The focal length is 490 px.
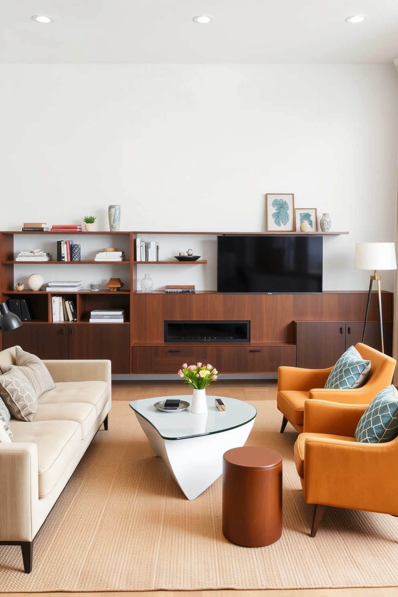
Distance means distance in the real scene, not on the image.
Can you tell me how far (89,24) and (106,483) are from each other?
376cm

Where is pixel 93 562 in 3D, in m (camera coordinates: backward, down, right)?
(-2.24, 1.20, -0.48)

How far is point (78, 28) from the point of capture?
439 cm

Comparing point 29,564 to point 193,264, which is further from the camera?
point 193,264

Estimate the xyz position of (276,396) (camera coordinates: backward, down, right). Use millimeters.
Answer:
(-4984, 994, 779)

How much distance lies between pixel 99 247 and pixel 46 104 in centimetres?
163

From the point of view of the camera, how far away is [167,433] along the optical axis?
2.75 metres

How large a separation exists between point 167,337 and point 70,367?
142 centimetres

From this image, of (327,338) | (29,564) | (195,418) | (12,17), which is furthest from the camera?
(327,338)

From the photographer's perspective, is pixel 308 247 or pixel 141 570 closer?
pixel 141 570

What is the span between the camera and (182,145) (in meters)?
5.34

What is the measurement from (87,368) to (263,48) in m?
3.49

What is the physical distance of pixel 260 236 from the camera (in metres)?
5.17

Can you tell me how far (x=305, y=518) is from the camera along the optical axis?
2617 millimetres

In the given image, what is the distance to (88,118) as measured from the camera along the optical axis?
17.4 ft

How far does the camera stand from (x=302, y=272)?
5.21 m

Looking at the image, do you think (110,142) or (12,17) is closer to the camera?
(12,17)

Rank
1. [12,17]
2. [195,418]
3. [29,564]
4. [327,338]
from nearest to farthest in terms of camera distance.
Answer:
[29,564] < [195,418] < [12,17] < [327,338]

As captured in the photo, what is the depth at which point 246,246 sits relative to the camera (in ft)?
17.0

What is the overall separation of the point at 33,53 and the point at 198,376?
3895 mm

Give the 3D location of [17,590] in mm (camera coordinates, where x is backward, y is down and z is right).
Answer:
(-2047, 1209, -754)

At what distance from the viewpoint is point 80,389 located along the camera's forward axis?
12.0 ft

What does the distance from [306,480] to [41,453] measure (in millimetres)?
1296
